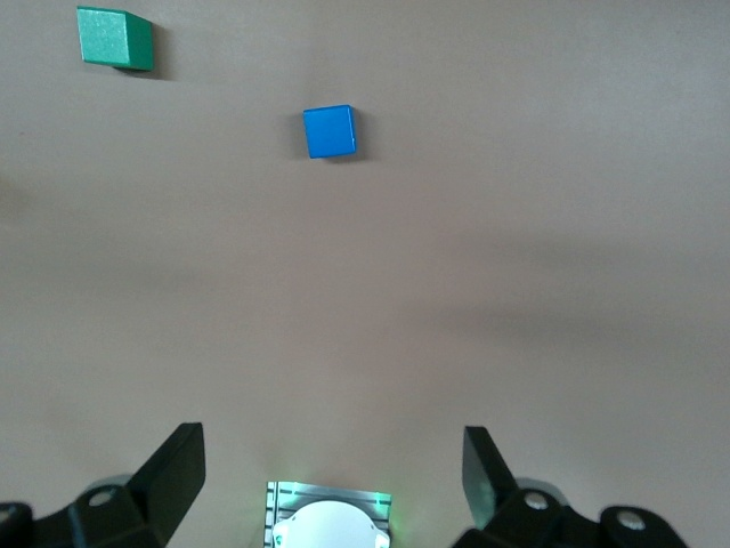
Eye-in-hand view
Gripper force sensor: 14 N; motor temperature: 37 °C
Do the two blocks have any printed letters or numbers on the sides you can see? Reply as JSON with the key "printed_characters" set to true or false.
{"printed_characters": false}
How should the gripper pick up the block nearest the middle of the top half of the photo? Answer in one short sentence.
Line the fingers up with two opposite flat sides and close them gently.
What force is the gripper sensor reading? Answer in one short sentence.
The gripper force sensor reads 14 N.
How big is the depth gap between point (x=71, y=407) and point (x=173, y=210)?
Close to 9.4cm.
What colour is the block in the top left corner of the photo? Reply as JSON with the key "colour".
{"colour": "green"}
